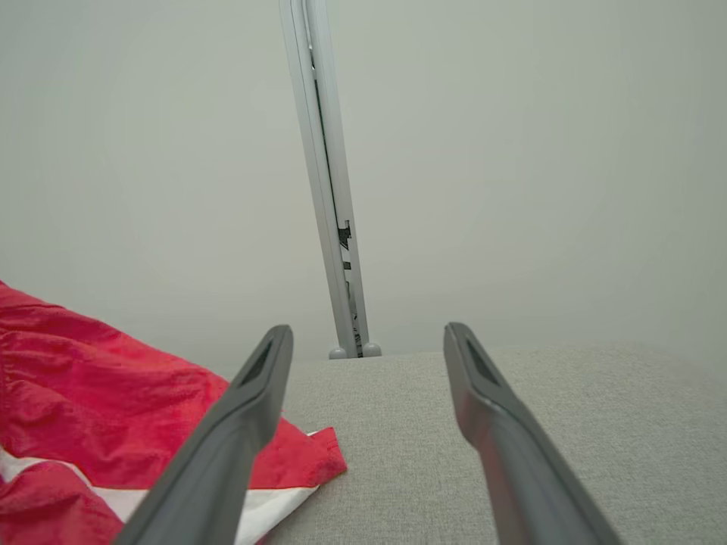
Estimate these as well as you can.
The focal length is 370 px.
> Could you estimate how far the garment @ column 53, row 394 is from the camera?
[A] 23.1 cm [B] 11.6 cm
A
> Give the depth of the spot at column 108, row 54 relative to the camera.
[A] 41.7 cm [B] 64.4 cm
B
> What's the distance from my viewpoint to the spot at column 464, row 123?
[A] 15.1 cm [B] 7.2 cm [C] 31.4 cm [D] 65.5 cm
D
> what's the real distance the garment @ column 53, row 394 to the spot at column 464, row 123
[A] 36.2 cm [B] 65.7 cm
B
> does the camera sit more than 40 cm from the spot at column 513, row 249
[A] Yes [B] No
A
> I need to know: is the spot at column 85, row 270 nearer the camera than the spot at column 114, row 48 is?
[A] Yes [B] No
B
